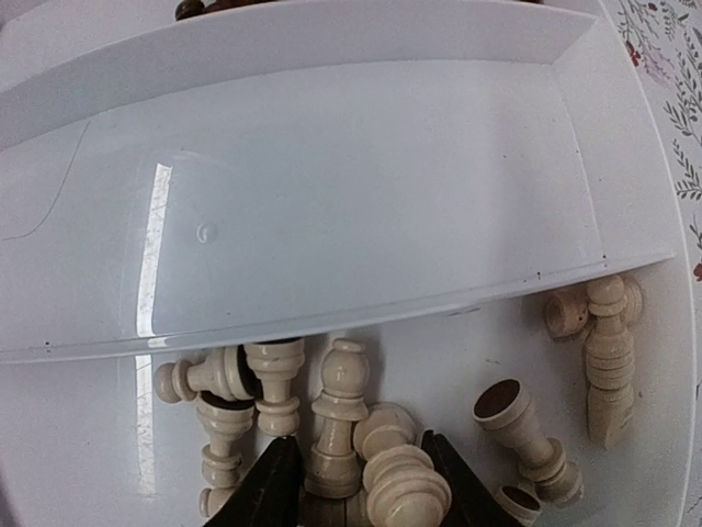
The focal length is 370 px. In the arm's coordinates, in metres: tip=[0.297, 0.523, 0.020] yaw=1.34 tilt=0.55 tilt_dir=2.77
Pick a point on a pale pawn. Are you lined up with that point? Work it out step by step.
Pale pawn: at (332, 469)
Where the gripper would land: (357, 452)
Offset right in the image ≈ -0.008 m
Offset up in the image ≈ -0.003 m
Image right, in the arm's axes = (cos(yaw), sin(yaw)) = (cos(1.34), sin(1.34)) = (0.229, 0.973)
Image up, in the arm's axes = (-sin(yaw), cos(yaw)) = (-0.973, 0.229)
Move = offset right × image right + offset up × image up = -0.008 × (0.229, 0.973) + (-0.003) × (-0.973, 0.229) = (0.001, -0.008) m
Goal = tip + move = (0.297, 0.523) + (0.001, -0.008) = (0.298, 0.515) m
Distance to move = √(0.001² + (-0.008)²) = 0.008 m
Lined up (within 0.02 m)? 0.008 < 0.02, so yes
